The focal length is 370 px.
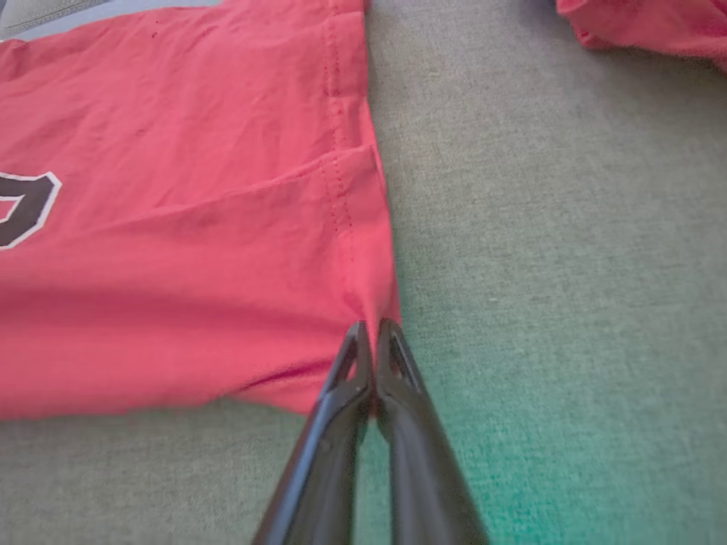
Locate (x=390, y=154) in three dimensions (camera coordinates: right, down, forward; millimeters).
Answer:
(11, -47, 152)

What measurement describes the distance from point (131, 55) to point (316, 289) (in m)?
0.19

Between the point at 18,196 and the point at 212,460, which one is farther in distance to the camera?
the point at 18,196

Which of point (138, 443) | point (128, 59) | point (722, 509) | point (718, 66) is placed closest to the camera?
point (722, 509)

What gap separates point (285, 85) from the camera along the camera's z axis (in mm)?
170

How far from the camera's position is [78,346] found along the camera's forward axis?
0.416ft

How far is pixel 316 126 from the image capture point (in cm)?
15.8

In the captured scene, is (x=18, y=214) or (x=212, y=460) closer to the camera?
(x=212, y=460)

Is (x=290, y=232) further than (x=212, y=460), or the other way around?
(x=290, y=232)

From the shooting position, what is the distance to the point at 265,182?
0.470ft

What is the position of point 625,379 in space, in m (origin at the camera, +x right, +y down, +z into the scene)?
(0.076, 0.031, 0.104)

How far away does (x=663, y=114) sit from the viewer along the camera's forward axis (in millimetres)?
144

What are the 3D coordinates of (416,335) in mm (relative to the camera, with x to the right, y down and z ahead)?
(17, 20, 118)

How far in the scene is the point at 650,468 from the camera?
0.307 feet

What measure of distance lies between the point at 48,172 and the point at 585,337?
22.8cm

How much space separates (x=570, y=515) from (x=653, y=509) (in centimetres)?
2.2

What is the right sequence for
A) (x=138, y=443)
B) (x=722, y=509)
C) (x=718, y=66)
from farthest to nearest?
1. (x=718, y=66)
2. (x=138, y=443)
3. (x=722, y=509)

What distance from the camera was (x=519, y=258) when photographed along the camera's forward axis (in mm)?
125

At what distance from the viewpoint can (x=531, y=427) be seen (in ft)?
0.34

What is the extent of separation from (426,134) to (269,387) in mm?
114

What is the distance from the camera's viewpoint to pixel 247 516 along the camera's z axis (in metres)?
0.10

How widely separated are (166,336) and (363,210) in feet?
0.26

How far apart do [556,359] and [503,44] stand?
147 millimetres
